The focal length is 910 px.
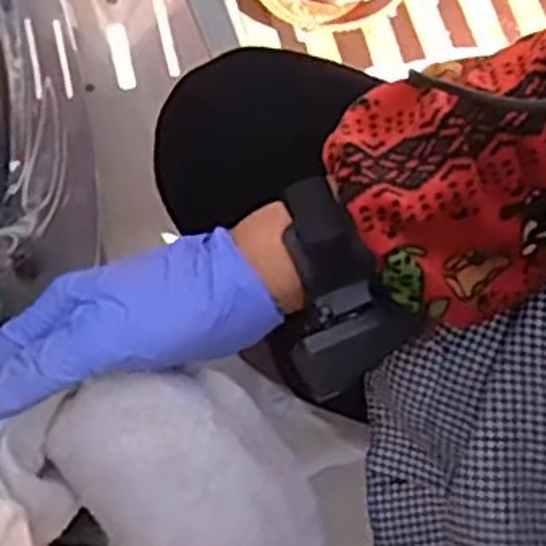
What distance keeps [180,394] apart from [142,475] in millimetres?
40

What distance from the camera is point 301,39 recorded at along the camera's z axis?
0.914 metres

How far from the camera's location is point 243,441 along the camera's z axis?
472 mm

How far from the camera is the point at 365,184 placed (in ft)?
1.296

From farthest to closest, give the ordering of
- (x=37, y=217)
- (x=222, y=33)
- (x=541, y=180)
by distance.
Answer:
(x=37, y=217) > (x=222, y=33) > (x=541, y=180)

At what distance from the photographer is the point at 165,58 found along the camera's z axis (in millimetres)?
1048

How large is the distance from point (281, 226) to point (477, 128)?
0.100 meters

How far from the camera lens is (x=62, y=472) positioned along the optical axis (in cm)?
46.2

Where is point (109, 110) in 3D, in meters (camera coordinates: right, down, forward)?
(-0.188, -0.189, 1.070)

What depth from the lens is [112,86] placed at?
1.088 meters

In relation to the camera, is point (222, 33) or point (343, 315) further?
point (222, 33)

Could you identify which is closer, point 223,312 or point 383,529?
point 223,312

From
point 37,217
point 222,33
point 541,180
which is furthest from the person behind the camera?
point 37,217

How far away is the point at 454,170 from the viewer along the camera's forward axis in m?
0.394

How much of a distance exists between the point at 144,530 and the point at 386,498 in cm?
16.3

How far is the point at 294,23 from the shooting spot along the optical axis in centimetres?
91.6

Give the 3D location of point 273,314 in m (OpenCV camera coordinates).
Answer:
(0.001, 0.018, 0.424)

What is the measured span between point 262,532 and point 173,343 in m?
0.121

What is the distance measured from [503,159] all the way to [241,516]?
213 mm

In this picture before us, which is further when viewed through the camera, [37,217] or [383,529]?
[37,217]

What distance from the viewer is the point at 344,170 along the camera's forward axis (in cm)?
39.9

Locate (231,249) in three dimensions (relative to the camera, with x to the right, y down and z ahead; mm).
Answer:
(-18, -11, 416)

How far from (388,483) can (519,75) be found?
0.881 feet
